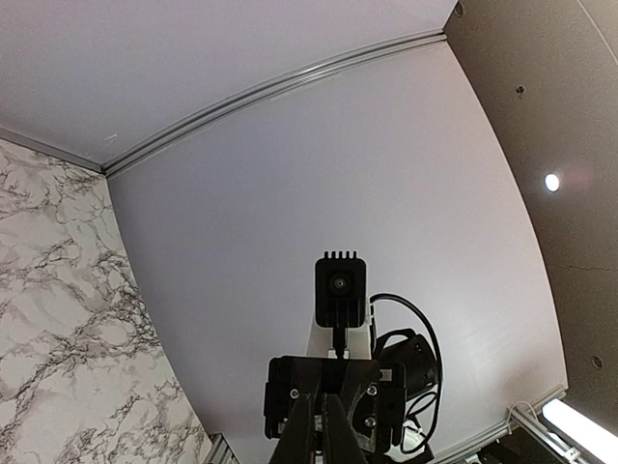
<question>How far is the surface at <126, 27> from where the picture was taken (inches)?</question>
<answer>14.0 in.</answer>
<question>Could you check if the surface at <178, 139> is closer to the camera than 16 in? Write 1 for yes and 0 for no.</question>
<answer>0</answer>
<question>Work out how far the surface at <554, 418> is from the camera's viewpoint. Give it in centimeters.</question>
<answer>51.1 cm.</answer>
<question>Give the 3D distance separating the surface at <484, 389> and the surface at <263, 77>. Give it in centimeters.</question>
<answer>92.7 cm.</answer>
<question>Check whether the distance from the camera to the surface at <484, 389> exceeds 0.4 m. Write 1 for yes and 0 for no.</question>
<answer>1</answer>
